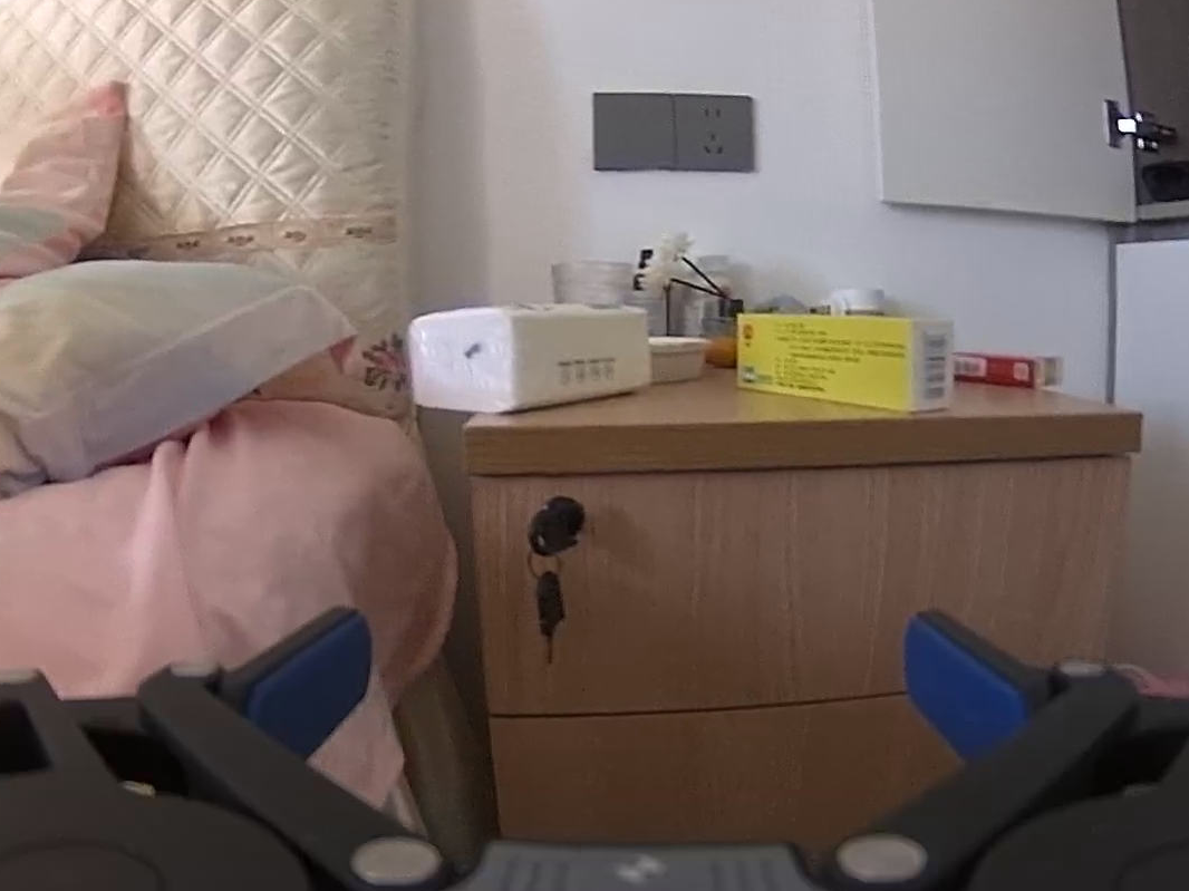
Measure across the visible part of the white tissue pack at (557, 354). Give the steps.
Physical size: about 15.9 cm
Edges: (410, 365), (649, 348)
Size in the image = sqrt((649 - 410)^2 + (365 - 348)^2) = 240 px
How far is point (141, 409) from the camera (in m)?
0.401
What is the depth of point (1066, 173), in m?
0.875
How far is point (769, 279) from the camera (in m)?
0.892
